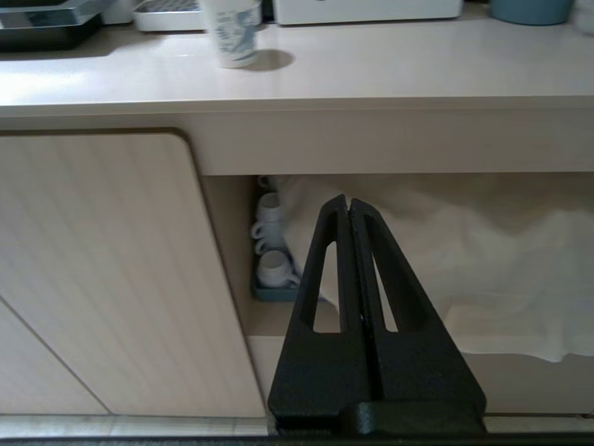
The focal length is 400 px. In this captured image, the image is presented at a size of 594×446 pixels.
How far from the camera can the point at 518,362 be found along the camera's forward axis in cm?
79.7

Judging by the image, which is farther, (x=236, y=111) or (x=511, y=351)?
(x=511, y=351)

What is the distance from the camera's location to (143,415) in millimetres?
1048

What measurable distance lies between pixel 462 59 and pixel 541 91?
0.362 ft

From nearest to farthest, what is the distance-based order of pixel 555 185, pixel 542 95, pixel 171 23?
pixel 542 95 < pixel 171 23 < pixel 555 185

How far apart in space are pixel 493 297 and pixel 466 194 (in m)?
0.205

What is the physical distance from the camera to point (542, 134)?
1.456 ft

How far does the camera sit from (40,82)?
19.82 inches

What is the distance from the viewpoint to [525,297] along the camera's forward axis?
71.6 centimetres

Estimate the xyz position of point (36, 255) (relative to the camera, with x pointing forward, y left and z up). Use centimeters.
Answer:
(62.3, 39.4, -4.9)

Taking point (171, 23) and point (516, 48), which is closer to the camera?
point (516, 48)

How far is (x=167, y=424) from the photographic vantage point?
1.036 meters

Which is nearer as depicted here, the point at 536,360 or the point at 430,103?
the point at 430,103

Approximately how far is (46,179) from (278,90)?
32.1 cm

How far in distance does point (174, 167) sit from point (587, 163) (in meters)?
0.502

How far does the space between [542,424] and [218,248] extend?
3.065ft

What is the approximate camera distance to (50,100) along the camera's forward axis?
1.518 feet

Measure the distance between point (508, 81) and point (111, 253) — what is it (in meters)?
0.578

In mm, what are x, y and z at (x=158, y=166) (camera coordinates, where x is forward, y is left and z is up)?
(495, 167, 69)

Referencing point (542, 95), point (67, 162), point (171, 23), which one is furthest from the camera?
point (171, 23)

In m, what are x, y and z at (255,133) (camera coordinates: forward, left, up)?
(0.467, 0.046, 0.104)

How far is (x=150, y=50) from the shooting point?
563 mm

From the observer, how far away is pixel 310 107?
0.439m
